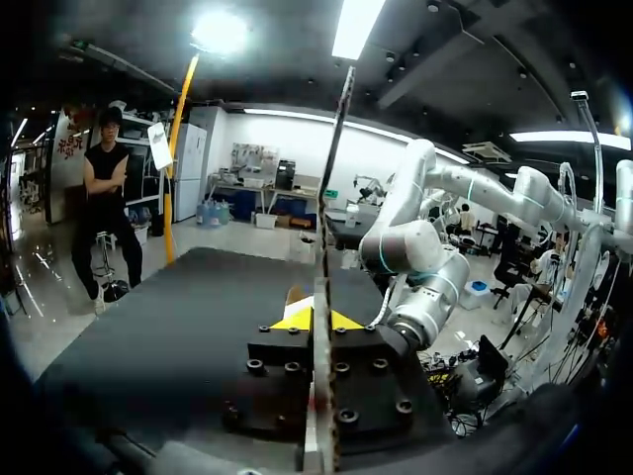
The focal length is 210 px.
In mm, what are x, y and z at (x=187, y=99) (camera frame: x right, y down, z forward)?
(-3171, -3225, 3553)

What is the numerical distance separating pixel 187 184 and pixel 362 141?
400.9 centimetres

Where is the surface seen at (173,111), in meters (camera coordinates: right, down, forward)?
(-2.516, -2.107, 2.522)

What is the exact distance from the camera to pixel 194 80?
3046 millimetres

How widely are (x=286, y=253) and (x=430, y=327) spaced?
2.71m

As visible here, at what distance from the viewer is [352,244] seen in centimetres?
136.4

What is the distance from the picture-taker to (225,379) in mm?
239

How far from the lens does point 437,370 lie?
1.01 metres

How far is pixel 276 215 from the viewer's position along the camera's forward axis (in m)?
4.23

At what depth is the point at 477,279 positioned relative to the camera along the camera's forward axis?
302.7 centimetres

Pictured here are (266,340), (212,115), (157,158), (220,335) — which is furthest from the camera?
(212,115)

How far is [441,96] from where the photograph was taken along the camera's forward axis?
2.94 metres

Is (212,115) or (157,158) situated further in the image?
(212,115)

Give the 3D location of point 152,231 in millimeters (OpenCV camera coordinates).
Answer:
(-2575, -22, 2506)

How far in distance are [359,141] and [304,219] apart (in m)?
2.31

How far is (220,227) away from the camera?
357.5cm

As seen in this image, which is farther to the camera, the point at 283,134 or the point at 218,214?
the point at 283,134

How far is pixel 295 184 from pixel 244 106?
2278 millimetres

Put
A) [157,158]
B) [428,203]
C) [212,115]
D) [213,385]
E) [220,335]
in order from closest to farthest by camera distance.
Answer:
[213,385] < [220,335] < [157,158] < [428,203] < [212,115]

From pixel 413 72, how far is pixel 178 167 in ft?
13.74

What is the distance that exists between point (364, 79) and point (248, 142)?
9.816ft

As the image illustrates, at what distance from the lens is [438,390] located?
2.537 feet
